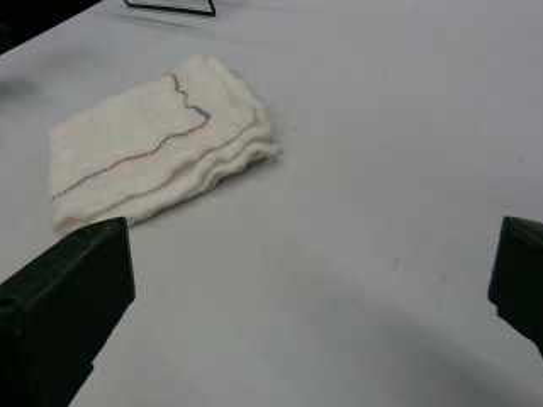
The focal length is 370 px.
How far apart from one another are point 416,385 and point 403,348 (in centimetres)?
1.3

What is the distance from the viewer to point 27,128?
34.0cm

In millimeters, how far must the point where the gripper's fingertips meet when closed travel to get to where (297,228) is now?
68

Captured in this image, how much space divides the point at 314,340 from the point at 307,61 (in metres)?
0.214

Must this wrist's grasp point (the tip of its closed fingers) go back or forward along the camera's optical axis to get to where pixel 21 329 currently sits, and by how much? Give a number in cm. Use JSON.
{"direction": "back", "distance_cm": 5.4}

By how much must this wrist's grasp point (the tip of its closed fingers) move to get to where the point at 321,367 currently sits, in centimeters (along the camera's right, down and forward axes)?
(0.8, 5.4, 2.2)

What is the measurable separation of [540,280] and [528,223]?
1.3 centimetres

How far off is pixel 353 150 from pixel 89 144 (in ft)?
0.587

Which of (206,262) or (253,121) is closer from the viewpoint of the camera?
(206,262)

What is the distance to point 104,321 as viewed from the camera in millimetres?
80

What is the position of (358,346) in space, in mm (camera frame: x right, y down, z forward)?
(32, 53, 136)

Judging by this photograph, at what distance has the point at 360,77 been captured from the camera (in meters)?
0.251

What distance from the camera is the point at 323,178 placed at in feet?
0.647

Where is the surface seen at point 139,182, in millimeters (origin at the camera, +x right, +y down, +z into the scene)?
(-77, -12, 216)

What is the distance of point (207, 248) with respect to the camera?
18.7 centimetres

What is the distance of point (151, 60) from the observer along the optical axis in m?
0.366

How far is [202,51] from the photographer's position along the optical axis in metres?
0.346

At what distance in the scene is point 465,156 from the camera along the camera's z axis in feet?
0.596

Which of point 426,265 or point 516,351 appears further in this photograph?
point 426,265

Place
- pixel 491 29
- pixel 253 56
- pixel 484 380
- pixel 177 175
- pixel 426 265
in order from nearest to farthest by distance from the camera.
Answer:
pixel 484 380, pixel 426 265, pixel 177 175, pixel 491 29, pixel 253 56

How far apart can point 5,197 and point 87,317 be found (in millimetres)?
253

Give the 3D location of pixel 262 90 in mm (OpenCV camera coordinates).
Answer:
(-7, -83, 272)

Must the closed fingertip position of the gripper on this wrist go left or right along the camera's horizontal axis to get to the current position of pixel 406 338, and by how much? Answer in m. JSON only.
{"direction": "right", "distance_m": 0.039}

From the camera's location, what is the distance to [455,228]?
15.7 centimetres

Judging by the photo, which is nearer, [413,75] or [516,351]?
[516,351]

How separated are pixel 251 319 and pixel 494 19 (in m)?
0.258

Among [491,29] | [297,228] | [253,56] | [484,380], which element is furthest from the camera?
[253,56]
